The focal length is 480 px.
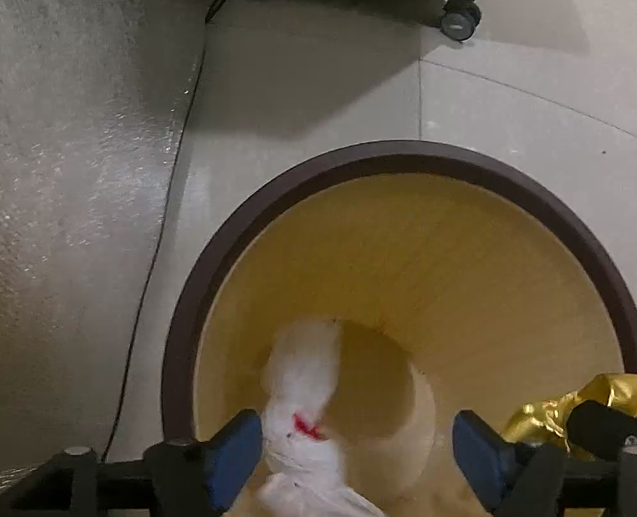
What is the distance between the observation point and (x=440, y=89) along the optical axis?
1.970 feet

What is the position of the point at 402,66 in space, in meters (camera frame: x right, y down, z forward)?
(0.108, -0.262, 0.603)

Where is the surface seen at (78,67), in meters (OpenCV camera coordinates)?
(-0.128, -0.104, 0.216)

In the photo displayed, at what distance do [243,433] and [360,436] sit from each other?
0.33 meters

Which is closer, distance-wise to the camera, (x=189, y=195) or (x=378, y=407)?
(x=378, y=407)

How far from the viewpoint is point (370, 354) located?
0.44m

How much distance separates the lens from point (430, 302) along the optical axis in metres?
0.35

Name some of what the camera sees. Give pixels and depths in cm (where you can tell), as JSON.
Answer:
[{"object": "black cable", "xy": [145, 287]}, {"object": "round bin", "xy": [410, 157], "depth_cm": 22.6}]

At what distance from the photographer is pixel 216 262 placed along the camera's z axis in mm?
188

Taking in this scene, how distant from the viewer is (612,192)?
59.7cm

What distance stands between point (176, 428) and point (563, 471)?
136 mm

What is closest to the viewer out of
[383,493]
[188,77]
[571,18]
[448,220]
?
[448,220]

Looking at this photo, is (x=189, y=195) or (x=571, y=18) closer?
(x=189, y=195)

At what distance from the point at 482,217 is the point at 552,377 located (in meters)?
0.11

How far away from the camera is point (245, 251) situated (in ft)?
0.68

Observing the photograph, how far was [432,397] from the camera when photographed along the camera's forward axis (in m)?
0.44

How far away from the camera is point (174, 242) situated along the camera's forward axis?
46.3 centimetres

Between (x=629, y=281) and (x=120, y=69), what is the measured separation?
24.68 inches
